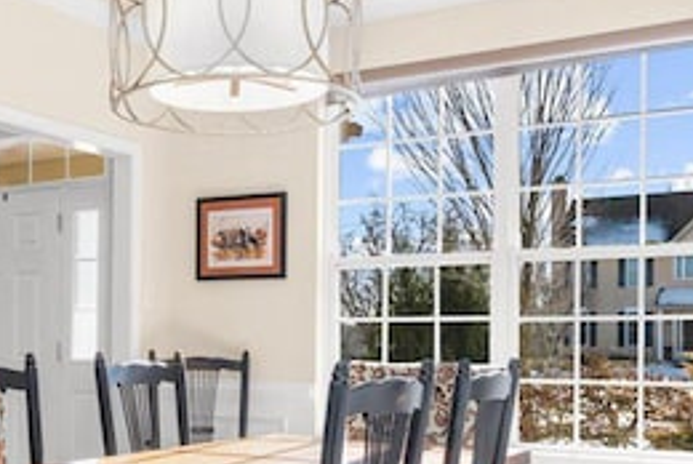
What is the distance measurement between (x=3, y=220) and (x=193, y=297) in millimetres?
1298

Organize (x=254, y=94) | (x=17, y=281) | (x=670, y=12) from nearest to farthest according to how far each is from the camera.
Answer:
(x=254, y=94) → (x=670, y=12) → (x=17, y=281)

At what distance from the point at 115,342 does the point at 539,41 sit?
2.46 meters

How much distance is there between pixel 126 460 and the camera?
276cm

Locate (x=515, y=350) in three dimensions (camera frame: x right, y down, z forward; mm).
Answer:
(745, 536, 4732)

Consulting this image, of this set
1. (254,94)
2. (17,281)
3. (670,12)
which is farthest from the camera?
(17,281)

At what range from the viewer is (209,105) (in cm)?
270

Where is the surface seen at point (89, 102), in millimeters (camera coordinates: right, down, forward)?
(-1229, -615, 4933)

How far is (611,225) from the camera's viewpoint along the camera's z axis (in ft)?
15.2

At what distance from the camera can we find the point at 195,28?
7.91 feet

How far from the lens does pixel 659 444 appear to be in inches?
174

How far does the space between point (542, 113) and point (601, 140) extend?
0.29 m

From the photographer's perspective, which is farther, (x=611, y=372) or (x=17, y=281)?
(x=17, y=281)

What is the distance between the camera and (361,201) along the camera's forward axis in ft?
16.8

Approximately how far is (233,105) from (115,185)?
2723 mm

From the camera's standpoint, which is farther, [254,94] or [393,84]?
[393,84]

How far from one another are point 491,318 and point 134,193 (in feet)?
6.17

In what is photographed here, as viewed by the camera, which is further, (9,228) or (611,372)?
(9,228)

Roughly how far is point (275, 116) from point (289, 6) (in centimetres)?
253

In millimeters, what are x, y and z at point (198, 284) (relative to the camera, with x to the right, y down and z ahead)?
(-760, 265, 5272)

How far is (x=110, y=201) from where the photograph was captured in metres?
5.38

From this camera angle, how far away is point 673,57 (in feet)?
15.1

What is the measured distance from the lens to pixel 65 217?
551cm
